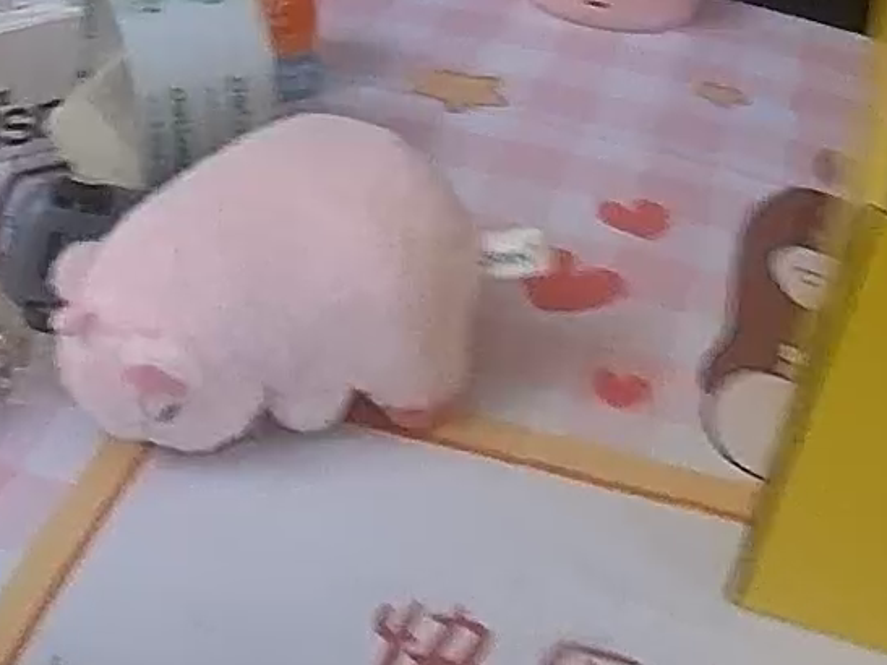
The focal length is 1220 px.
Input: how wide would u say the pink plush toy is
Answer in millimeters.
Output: 76
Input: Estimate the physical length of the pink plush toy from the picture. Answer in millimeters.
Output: 106
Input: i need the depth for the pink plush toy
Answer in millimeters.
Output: 289
